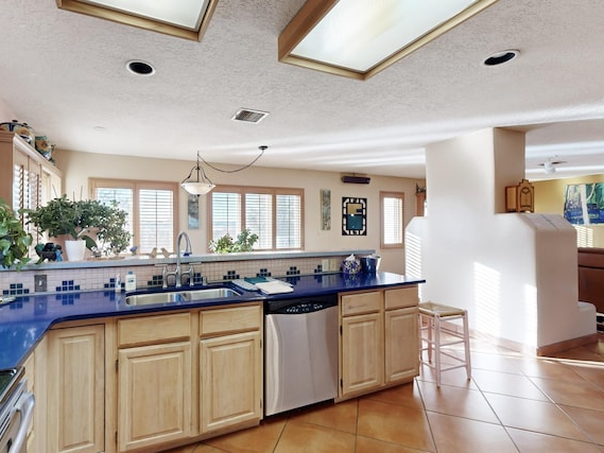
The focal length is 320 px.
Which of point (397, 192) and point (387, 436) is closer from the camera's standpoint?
point (387, 436)

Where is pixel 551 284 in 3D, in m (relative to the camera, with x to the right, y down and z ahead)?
(2.61, 0.61, 3.34)

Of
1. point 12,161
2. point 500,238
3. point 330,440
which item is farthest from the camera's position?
point 500,238

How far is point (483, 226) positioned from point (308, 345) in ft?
8.76

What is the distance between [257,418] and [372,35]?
2464 mm

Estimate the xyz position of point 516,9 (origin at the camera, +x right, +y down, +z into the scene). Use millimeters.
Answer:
(1062, -1077, 1584)

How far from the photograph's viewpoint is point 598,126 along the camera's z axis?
3.59 metres

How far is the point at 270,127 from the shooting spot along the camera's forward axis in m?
3.67

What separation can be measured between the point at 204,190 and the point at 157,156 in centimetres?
162

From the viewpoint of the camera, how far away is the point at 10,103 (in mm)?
2888

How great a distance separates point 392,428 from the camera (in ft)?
7.06

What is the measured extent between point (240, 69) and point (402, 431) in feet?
8.82

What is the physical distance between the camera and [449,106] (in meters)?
2.95

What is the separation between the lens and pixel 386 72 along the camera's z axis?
2.31m

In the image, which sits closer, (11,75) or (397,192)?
(11,75)

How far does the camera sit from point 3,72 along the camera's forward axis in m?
2.33

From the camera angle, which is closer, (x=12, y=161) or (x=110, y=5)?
(x=110, y=5)

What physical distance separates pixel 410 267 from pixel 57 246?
13.9 feet

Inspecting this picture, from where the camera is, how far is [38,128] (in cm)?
370

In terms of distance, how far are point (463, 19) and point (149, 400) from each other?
2647mm

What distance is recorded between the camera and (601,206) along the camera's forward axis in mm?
7060

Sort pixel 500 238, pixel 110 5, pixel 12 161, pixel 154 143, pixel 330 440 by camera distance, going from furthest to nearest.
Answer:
pixel 154 143, pixel 500 238, pixel 12 161, pixel 330 440, pixel 110 5

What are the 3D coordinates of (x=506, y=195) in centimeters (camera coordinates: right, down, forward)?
(231, -35, 360)
